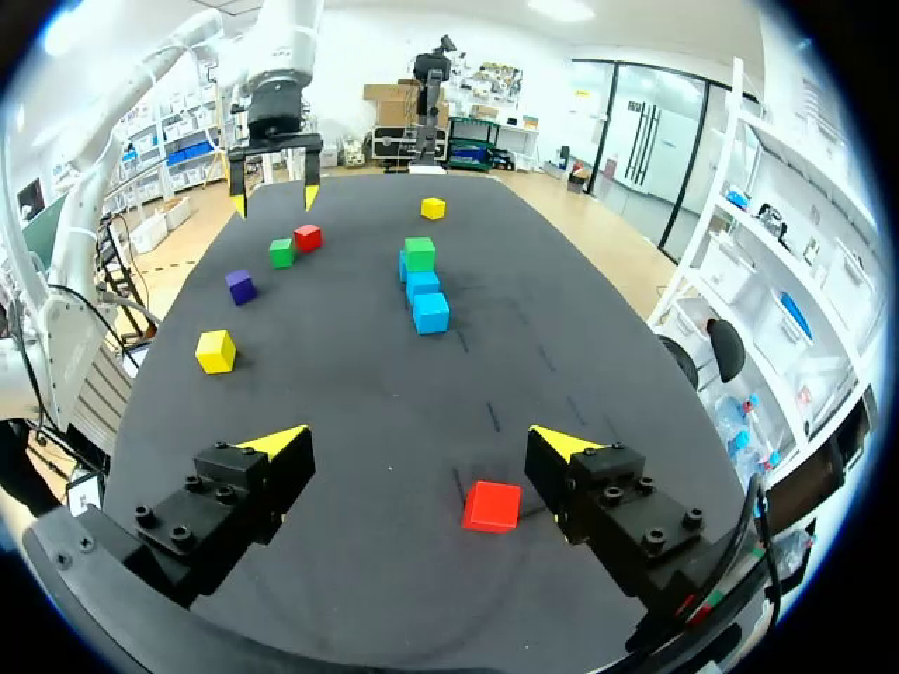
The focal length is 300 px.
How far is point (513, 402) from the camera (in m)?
0.25
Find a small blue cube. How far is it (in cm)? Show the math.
Pixel: (429, 309)
Endpoints: (428, 293), (433, 334)
Size in pixels = sqrt((433 - 428)^2 + (334 - 293)^2) = 41 px
Actual size: about 4.2 cm
Depth = focal length * actual size / size in pixels = 300 * 4.2 / 41 = 30.7 cm
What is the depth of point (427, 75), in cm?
174.7
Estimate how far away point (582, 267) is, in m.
0.45
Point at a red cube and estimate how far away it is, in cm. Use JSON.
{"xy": [492, 504], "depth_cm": 16.0}
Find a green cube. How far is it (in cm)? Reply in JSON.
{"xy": [419, 252], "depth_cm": 31.6}
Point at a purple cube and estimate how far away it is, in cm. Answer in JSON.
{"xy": [239, 280], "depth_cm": 29.8}
